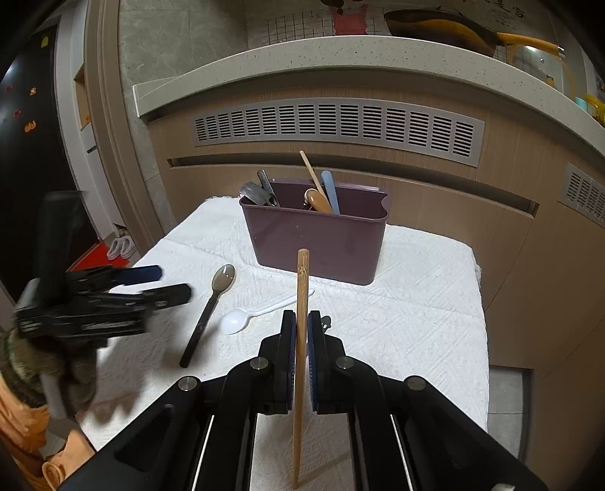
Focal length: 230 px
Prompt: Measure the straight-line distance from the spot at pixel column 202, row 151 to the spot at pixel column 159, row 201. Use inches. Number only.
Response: 10.4

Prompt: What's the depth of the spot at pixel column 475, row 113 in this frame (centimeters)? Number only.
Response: 22.6

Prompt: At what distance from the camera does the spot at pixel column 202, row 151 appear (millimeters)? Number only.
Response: 488

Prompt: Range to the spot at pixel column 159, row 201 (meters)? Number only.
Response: 0.625

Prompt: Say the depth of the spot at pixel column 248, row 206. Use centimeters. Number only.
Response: 28.8

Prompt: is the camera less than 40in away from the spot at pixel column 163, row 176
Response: Yes.

